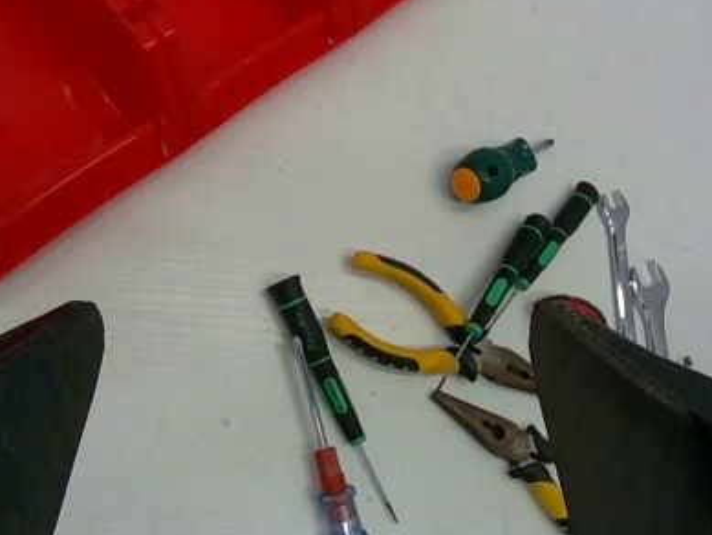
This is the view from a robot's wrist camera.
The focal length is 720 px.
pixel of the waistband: Can't see any waistband
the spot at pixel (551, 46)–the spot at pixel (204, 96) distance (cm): 28.3
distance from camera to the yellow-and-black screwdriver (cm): Yellow-and-black screwdriver not found
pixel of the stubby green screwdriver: (491, 171)
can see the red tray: Yes
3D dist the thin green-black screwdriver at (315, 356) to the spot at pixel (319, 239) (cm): 6.8
